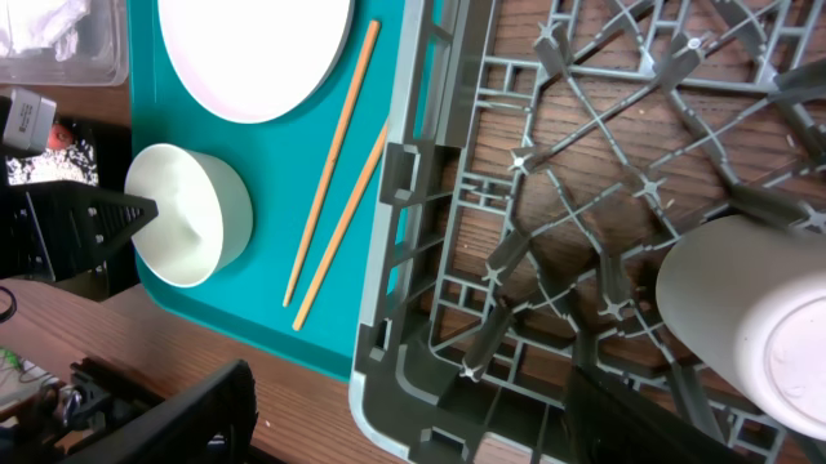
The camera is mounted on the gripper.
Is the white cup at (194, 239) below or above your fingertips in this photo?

above

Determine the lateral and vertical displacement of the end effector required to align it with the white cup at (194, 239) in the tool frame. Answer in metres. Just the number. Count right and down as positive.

(-0.203, 0.098)

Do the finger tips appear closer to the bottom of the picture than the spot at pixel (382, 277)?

yes

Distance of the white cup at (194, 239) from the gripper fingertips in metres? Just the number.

0.359

